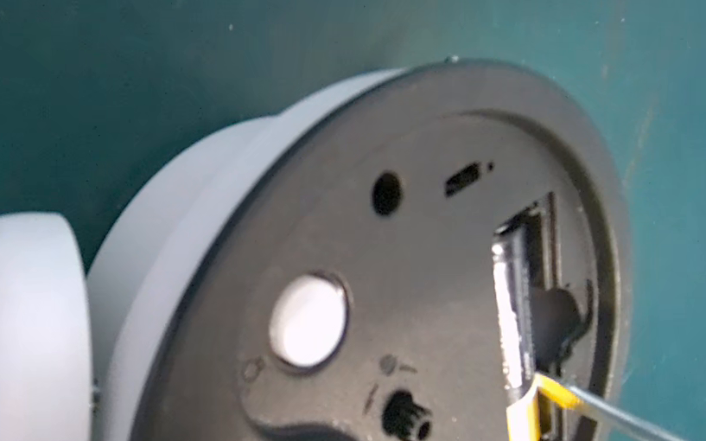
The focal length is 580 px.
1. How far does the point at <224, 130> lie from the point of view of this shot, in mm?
119 mm
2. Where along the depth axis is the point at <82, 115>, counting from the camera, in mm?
102 mm
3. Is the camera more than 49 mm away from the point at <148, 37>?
yep
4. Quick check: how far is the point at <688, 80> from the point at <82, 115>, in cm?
22.9 cm
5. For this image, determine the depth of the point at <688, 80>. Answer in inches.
9.9 in
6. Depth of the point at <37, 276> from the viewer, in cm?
6.9 cm
